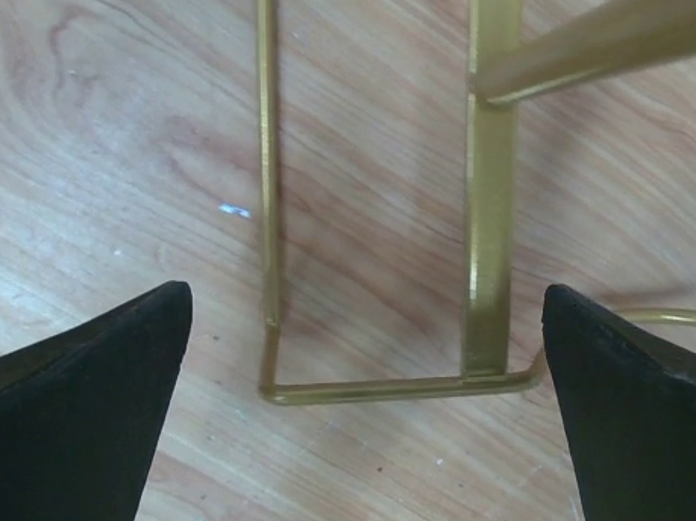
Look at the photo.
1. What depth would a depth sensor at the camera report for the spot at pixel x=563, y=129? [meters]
0.181
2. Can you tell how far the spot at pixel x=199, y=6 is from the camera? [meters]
0.169
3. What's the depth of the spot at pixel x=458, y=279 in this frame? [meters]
0.190
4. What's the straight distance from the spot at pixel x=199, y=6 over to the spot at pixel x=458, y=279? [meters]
0.114
